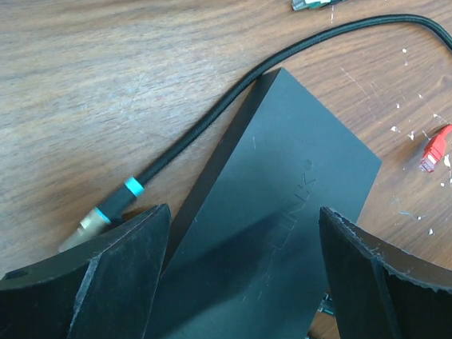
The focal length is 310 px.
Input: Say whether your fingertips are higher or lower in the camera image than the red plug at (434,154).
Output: lower
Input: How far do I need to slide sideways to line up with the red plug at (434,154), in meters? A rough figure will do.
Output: right 0.15 meters
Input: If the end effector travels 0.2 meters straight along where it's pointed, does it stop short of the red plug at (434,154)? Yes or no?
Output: no
